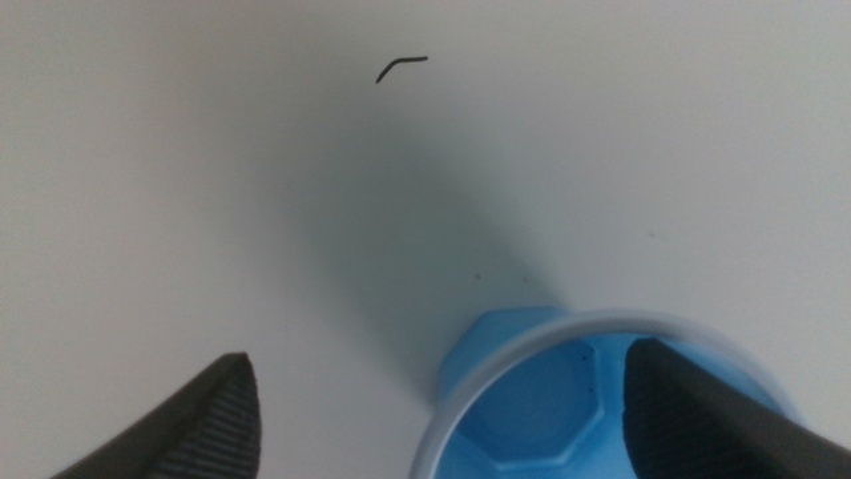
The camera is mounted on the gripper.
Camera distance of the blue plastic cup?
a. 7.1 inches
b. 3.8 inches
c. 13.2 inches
a

